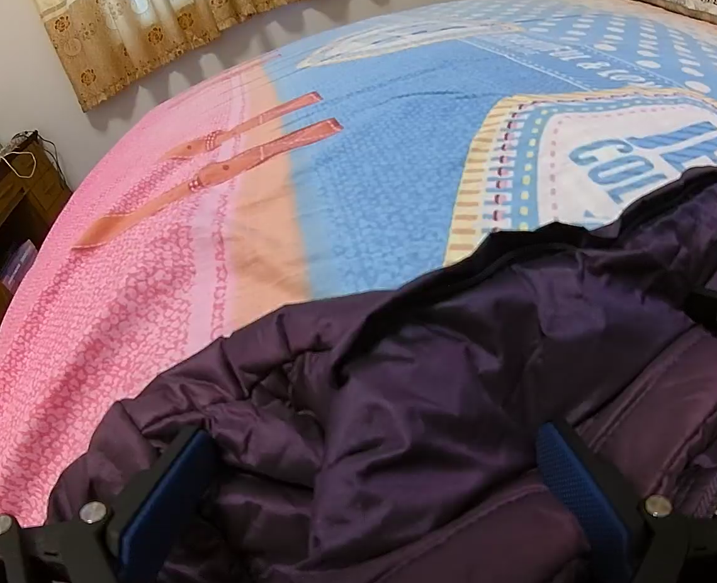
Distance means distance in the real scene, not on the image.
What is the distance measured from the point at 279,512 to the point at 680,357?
0.409 feet

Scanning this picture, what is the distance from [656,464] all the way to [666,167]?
0.595ft

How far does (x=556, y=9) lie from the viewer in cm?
55.7

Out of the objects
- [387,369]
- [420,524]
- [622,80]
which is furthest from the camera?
[622,80]

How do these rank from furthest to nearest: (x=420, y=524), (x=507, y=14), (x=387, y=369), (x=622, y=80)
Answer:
1. (x=507, y=14)
2. (x=622, y=80)
3. (x=387, y=369)
4. (x=420, y=524)

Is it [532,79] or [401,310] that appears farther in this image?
[532,79]

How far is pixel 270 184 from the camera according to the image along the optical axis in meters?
0.251

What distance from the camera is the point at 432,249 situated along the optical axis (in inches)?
6.68

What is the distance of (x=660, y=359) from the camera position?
0.091m

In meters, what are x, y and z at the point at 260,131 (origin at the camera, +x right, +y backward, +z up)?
(-0.095, -0.345, 0.156)

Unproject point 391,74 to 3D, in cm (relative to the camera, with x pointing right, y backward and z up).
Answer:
(3.4, -36.3, 23.1)

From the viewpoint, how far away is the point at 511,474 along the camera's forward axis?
84 mm

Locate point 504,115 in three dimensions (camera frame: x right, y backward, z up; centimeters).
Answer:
(10.0, -23.6, 12.4)

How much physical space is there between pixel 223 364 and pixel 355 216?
4.50 inches

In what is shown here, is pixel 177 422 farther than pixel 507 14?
No

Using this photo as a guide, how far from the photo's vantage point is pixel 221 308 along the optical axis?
0.571 ft

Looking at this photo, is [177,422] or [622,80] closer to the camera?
[177,422]

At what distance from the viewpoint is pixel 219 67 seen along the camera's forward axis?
1447 mm

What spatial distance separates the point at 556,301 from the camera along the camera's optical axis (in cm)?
10.4

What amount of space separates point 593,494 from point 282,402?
0.275 feet

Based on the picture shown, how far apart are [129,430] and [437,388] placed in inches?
3.62

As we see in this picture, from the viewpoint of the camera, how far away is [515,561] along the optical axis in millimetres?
60

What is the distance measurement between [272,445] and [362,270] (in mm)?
94
